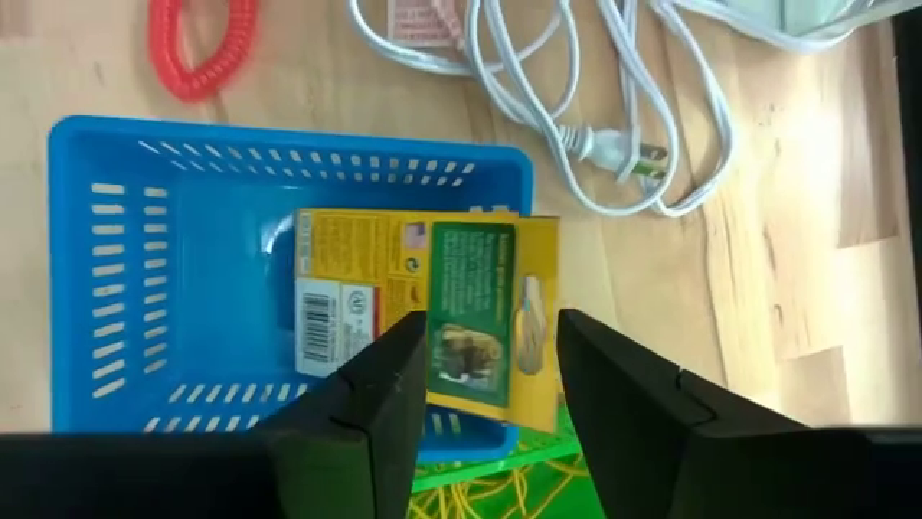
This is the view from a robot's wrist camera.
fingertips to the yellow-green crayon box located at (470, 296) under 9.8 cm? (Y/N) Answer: Y
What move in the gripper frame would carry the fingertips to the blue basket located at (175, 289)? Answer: 13.2 cm to the left; 2.7 cm down; 8.6 cm forward
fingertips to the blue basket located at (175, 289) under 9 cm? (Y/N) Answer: N
